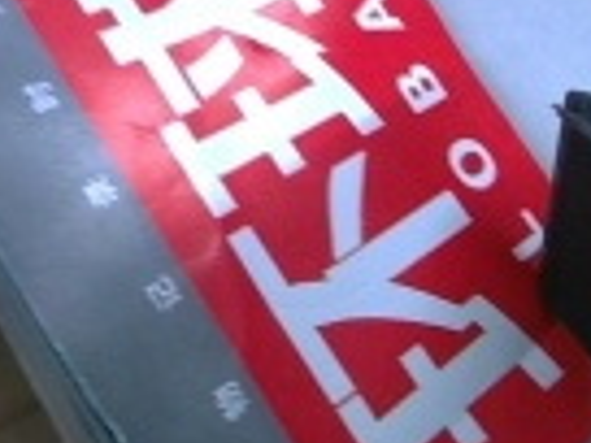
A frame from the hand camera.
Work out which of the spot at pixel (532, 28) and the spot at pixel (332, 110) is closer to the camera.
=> The spot at pixel (332, 110).
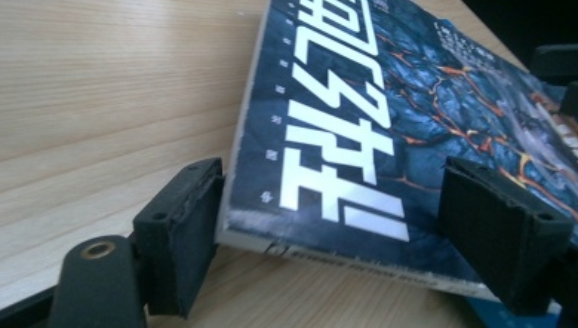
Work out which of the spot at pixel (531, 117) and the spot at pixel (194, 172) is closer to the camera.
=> The spot at pixel (194, 172).
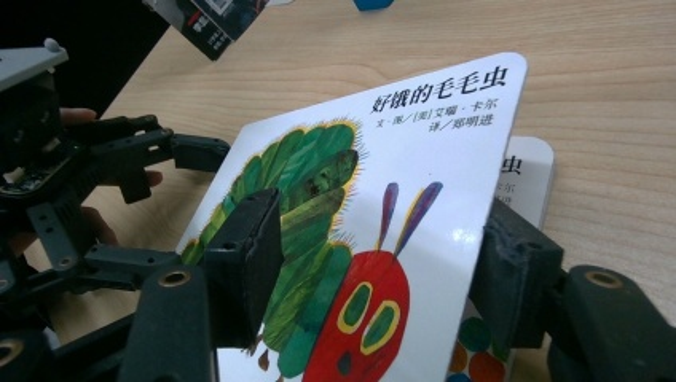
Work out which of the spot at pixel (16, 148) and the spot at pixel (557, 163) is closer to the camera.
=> The spot at pixel (557, 163).
